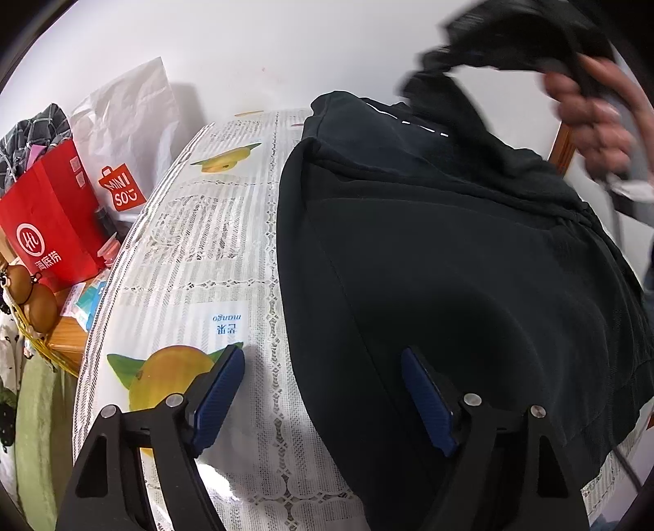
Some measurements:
Question: What is the depth value of the point at (274, 471)? Use a full sentence.
Answer: The camera depth at the point at (274, 471) is 8 cm.

Question: In this picture, how far from the camera is the point at (534, 331)? Use a full sentence.
Answer: The z-distance from the camera to the point at (534, 331) is 12 cm.

Question: Give the pixel coordinates of any table.
Answer: (196, 253)

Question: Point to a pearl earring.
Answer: I can't spot any pearl earring.

